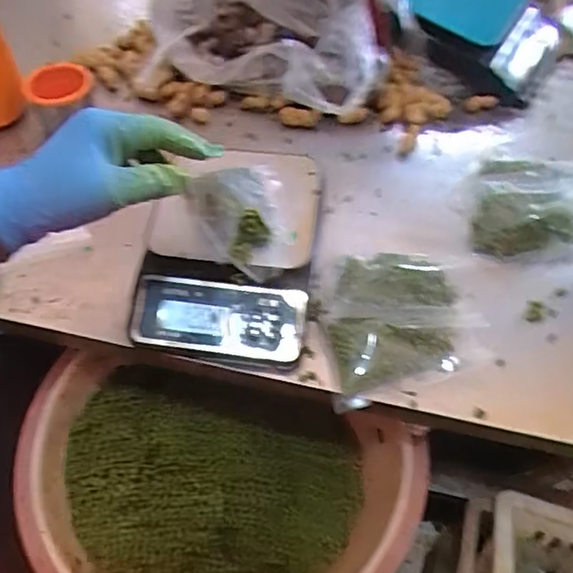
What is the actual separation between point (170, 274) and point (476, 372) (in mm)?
270

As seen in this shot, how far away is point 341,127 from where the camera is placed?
0.681 meters

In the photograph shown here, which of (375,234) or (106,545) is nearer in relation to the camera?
(106,545)

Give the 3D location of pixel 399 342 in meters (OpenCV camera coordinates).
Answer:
(0.093, 0.046, 0.463)

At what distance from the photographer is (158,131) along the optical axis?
1.353ft

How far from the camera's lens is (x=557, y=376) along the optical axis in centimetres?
47.4

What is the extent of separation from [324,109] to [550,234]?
0.921 feet

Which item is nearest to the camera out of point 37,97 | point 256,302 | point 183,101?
point 256,302

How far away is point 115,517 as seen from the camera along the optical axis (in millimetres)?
527

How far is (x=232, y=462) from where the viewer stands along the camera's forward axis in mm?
600

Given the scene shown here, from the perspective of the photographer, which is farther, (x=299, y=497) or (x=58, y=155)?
(x=299, y=497)

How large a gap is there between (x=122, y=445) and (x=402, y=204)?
0.379 meters

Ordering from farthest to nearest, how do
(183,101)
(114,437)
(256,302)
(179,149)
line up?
1. (183,101)
2. (114,437)
3. (256,302)
4. (179,149)

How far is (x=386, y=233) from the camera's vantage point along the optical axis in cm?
59.0

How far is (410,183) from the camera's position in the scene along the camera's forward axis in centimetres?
60.2

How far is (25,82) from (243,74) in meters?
0.244

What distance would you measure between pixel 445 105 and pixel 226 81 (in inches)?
10.36

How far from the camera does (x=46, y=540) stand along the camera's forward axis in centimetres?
47.4

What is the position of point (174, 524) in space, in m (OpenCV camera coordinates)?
(-0.111, 0.235, 0.546)

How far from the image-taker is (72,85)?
0.659 metres

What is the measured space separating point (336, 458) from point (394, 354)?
230 mm

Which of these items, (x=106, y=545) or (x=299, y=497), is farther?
(x=299, y=497)

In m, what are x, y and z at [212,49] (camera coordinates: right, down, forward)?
(-0.094, -0.299, 0.730)
